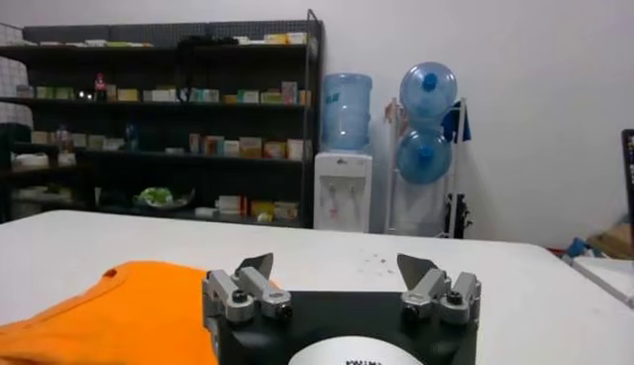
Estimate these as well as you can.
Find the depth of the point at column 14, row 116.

Maybe 2416 millimetres.

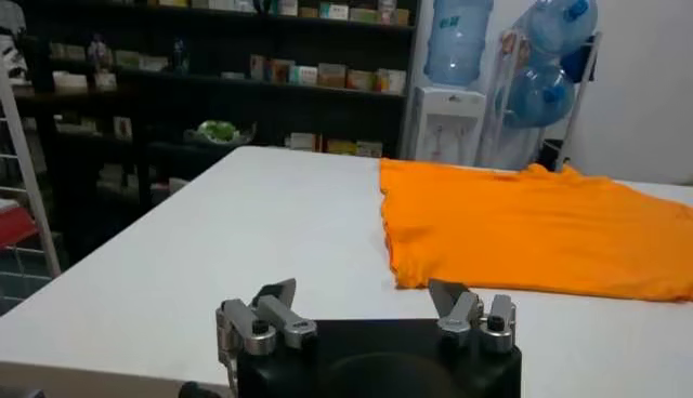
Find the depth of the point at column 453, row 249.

Maybe 427 millimetres.

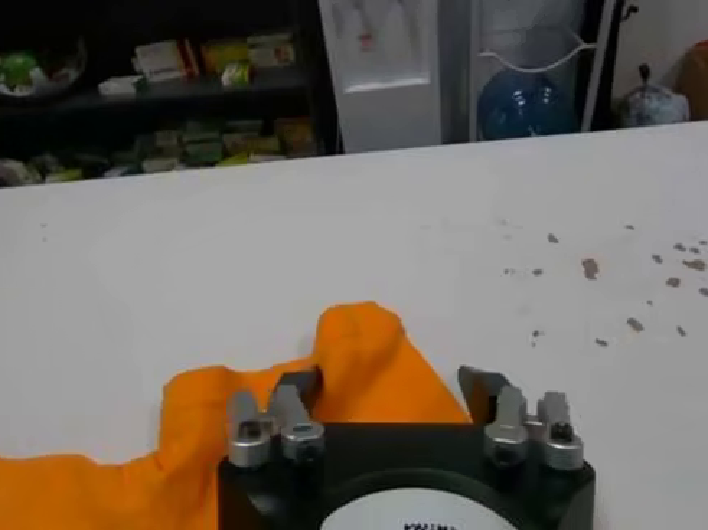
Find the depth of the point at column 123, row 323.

Maybe 289 millimetres.

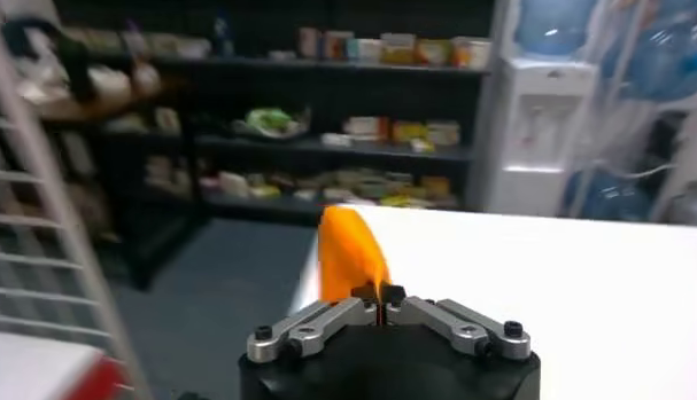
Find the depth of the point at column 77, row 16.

Maybe 1966 millimetres.

